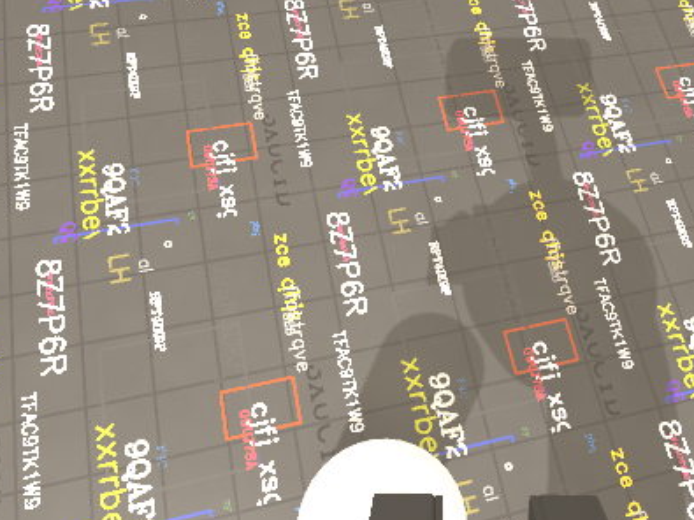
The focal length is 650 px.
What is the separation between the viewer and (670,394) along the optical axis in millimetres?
349

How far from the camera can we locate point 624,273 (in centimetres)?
37.2

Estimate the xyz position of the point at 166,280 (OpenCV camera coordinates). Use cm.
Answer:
(-9.6, 1.0, 36.7)

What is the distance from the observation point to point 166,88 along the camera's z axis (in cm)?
40.6

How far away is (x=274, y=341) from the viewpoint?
1.170ft

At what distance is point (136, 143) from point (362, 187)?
13.3cm

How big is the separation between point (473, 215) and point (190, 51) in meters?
0.20

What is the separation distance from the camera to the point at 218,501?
33.1 centimetres

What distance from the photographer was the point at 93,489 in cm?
33.3

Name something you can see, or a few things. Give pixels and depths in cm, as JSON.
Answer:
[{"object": "can", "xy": [348, 510], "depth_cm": 20.4}]

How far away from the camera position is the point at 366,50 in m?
0.42

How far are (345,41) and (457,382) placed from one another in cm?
22.7

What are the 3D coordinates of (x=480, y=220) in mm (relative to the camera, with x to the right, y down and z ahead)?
(80, -24, 381)

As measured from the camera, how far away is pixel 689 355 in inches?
14.02
